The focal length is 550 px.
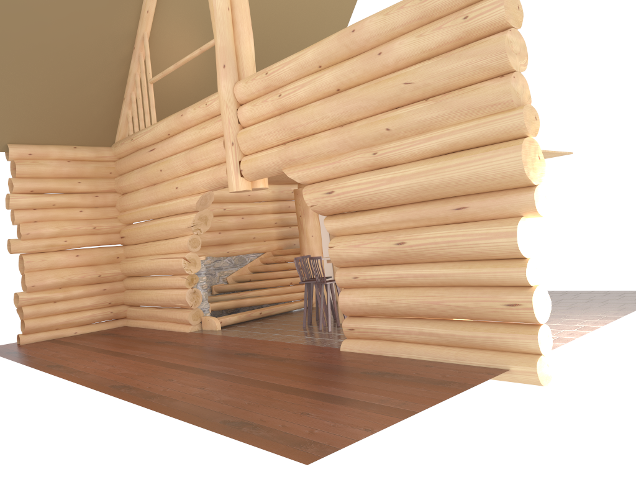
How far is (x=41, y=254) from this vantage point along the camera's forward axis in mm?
12392

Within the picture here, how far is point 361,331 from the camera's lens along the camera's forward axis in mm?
7660

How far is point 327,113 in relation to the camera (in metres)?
7.86

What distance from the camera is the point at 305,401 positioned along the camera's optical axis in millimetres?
5546

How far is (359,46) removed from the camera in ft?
24.5

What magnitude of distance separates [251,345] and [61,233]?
20.4 ft

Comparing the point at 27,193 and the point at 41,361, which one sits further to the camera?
the point at 27,193

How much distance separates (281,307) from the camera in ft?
40.9

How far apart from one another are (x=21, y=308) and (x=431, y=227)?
9.84 meters

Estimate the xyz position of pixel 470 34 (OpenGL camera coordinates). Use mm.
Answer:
(1723, 2306, -6226)

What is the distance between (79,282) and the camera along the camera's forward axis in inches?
503

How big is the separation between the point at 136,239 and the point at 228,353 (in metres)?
5.59

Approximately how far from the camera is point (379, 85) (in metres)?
7.10

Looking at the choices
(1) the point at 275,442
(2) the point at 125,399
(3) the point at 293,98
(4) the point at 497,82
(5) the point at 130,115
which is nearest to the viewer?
(1) the point at 275,442

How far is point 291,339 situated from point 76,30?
7894 millimetres

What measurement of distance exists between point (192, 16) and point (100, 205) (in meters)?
4.96

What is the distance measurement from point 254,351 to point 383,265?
252 centimetres

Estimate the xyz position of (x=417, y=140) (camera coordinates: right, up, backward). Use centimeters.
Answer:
(122, 121, -679)

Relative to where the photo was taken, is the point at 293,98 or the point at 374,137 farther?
the point at 293,98

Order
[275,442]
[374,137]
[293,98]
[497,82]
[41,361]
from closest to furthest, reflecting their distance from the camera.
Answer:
[275,442] → [497,82] → [374,137] → [293,98] → [41,361]

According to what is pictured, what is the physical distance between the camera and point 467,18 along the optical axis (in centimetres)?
618

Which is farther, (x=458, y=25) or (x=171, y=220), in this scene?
(x=171, y=220)

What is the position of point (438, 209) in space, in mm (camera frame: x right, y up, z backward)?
(1457, 350, -6678)
